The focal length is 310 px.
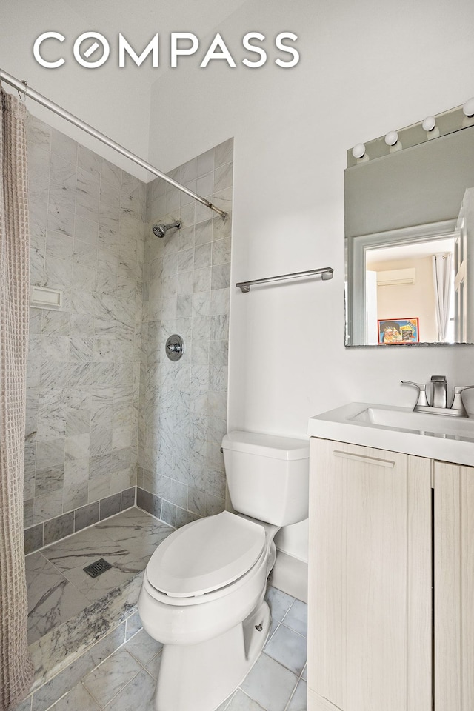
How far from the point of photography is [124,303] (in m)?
1.97

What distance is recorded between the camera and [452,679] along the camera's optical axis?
645 millimetres

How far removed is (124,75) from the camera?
196 cm

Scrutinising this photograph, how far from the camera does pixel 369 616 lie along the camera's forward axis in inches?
29.0

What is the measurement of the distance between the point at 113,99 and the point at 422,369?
2.33 metres

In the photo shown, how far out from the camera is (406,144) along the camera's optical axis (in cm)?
114

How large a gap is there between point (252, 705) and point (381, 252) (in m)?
1.59

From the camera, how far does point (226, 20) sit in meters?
1.72

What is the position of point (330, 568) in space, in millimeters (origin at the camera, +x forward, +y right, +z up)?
(790, 242, -551)

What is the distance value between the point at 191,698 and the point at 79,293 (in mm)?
1761

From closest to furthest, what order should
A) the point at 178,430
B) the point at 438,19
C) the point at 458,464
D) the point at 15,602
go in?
the point at 458,464 → the point at 15,602 → the point at 438,19 → the point at 178,430

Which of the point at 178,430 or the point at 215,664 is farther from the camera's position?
the point at 178,430

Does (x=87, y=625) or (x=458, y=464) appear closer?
(x=458, y=464)

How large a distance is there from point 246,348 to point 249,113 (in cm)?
123

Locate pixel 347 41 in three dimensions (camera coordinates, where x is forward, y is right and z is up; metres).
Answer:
(1.29, 0.47, 1.33)

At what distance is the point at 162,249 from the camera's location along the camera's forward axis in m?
1.96

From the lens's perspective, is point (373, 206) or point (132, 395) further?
point (132, 395)

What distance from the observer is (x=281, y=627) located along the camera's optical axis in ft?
4.00

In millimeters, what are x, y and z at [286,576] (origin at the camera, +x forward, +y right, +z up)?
(1349, 218, -977)

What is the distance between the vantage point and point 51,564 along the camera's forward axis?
1.43 m

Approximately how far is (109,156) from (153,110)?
0.55 metres

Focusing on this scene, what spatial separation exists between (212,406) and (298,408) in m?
0.50

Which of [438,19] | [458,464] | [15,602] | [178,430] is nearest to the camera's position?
[458,464]
